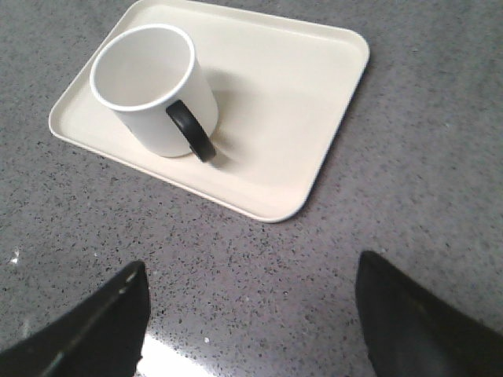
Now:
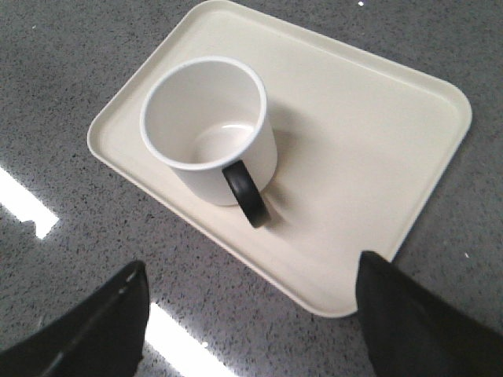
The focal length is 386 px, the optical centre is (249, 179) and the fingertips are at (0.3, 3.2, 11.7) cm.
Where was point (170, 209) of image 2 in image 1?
[132, 167]
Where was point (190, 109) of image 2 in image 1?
[136, 75]
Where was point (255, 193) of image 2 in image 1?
[198, 127]
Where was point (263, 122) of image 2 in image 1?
[194, 64]
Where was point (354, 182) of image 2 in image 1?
[284, 119]
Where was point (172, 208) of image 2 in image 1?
[133, 166]
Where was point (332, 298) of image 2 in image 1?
[278, 208]
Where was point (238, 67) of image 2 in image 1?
[171, 30]
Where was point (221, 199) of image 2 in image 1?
[173, 149]
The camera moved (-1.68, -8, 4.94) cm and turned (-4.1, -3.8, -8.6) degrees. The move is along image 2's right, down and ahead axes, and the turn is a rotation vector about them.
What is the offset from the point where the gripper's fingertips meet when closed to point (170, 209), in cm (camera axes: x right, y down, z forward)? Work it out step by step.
Same point in image 1: (132, 167)
Lens distortion: small
Without the rotation = (132, 167) rotated by (4.1, 3.8, 8.6) degrees = (164, 124)
Parallax in y = 124 - 209 = -85 px
Pixels from centre = 124 - 179 = -55 px
Depth = (focal length × move down - pixels from centre × move ahead) / parallax = (386 × (-8) - (-55) × 4.94) / (-85) = (-3088 - (-271.7)) / (-85) = -2816.3 / (-85) = 33.1 cm
Right of the camera = (x - centre x) × depth / focal length = (170 - 249) × 33.1 / 386 = -6.8 cm
Down from the camera = (y - centre y) × depth / focal length = (209 - 179) × 33.1 / 386 = 2.6 cm
From the fingertips = (right, down, depth) - fingertips = (-6.8, 2.6, 33.1) - (0.3, 3.2, 11.7) = (-7.1, -0.6, 21.4) cm
Between the fingers? no
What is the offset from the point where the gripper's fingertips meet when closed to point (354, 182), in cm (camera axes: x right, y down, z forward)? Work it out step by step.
Same point in image 1: (284, 119)
Lens distortion: small
Without the rotation = (284, 119) rotated by (4.1, 3.8, 8.6) degrees = (321, 98)
Parallax in y = 98 - 182 = -84 px
Pixels from centre = 98 - 179 = -81 px
Depth = (focal length × move down - pixels from centre × move ahead) / parallax = (386 × (-8) - (-81) × 4.94) / (-84) = (-3088 - (-400.14)) / (-84) = -2687.86 / (-84) = 32.0 cm
Right of the camera = (x - centre x) × depth / focal length = (354 - 249) × 32.0 / 386 = 8.7 cm
Down from the camera = (y - centre y) × depth / focal length = (182 - 179) × 32.0 / 386 = 0.2 cm
From the fingertips = (right, down, depth) - fingertips = (8.7, 0.2, 32.0) - (0.3, 3.2, 11.7) = (8.4, -3.0, 20.3) cm
Between the fingers? no
